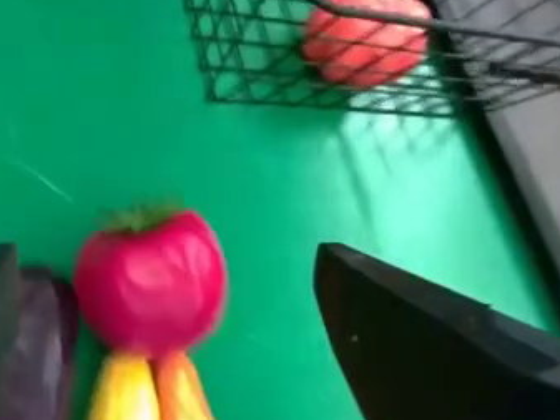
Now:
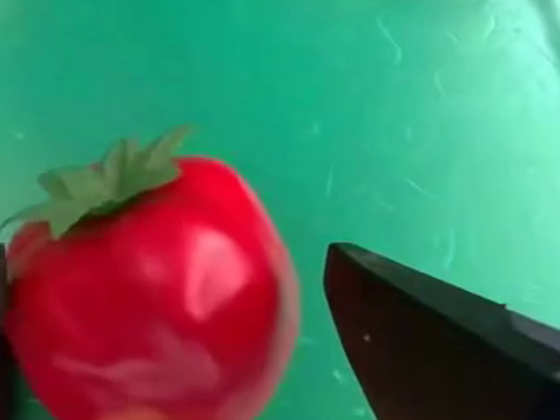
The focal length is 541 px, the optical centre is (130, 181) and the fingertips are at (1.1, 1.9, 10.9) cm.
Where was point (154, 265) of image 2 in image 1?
[180, 258]
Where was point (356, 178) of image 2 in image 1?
[243, 240]
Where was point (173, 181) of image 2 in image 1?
[176, 218]
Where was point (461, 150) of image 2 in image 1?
[301, 232]
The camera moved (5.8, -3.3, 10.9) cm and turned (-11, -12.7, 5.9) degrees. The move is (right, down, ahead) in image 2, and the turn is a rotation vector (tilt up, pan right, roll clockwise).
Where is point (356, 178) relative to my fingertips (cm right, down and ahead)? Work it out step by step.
Match in image 1: (243, 240)
Lens distortion: small
With the camera's turn undone = (243, 240) rotated by (11, 12.7, -5.9) degrees = (377, 117)
Parallax in y = 117 - 178 = -61 px
Pixels from centre = 117 - 181 = -64 px
Depth = (focal length * move down - pixels from centre * move ahead) / parallax = (541 * (-3.3) - (-64) * 10.9) / (-61) = (-1785.3 - (-697.6)) / (-61) = -1087.7 / (-61) = 17.8 cm
Right of the camera = (x - centre x) * depth / focal length = (356 - 130) * 17.8 / 541 = 7.4 cm
Down from the camera = (y - centre y) * depth / focal length = (178 - 181) * 17.8 / 541 = -0.1 cm
From the fingertips = (right, down, depth) - fingertips = (7.4, -0.1, 17.8) - (1.1, 1.9, 10.9) = (6.3, -2.0, 6.9) cm
If I closed now, would that point be between the fingertips? no
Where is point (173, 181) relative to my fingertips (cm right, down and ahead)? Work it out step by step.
Match in image 1: (176, 218)
Lens distortion: small
With the camera's turn undone = (176, 218) rotated by (11, 12.7, -5.9) degrees = (300, 101)
Parallax in x = 300 - 173 = 127 px
Pixels from centre = 300 - 130 = 170 px
Depth = (focal length * move right - pixels from centre * move ahead) / parallax = (541 * 5.8 - 170 * 10.9) / 127 = (3137.8 - 1853) / 127 = 1284.8 / 127 = 10.1 cm
Right of the camera = (x - centre x) * depth / focal length = (173 - 130) * 10.1 / 541 = 0.8 cm
Down from the camera = (y - centre y) * depth / focal length = (181 - 181) * 10.1 / 541 = 0.0 cm
From the fingertips = (right, down, depth) - fingertips = (0.8, 0.0, 10.1) - (1.1, 1.9, 10.9) = (-0.3, -1.9, -0.8) cm
If I closed now, would that point be between the fingertips? no
